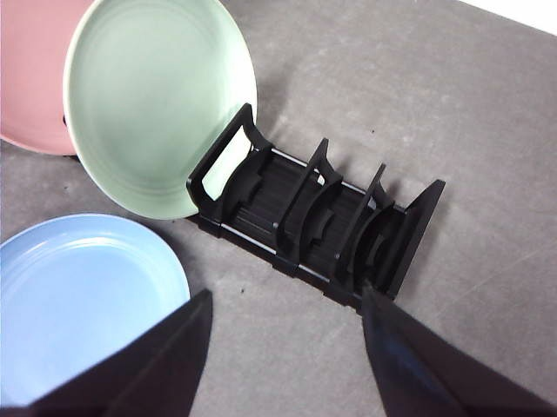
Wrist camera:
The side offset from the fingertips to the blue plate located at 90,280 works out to 6.8 inches left.
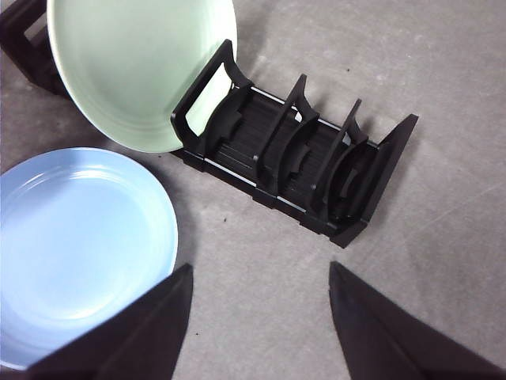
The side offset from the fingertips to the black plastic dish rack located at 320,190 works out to 2.0 inches right.
